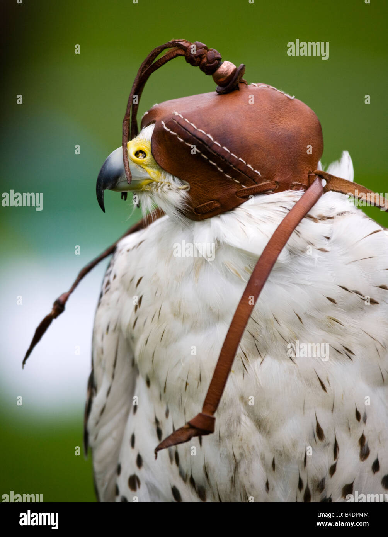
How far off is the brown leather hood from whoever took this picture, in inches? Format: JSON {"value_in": 10.6}
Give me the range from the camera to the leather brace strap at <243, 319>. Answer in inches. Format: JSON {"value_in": 10.2}
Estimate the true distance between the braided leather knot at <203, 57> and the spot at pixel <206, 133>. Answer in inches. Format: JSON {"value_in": 1.1}
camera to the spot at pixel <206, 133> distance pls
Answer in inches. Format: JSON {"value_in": 10.6}
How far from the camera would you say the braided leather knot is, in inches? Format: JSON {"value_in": 10.8}
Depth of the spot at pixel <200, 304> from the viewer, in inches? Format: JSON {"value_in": 11.4}
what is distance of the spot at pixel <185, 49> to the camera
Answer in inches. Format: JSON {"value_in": 10.9}
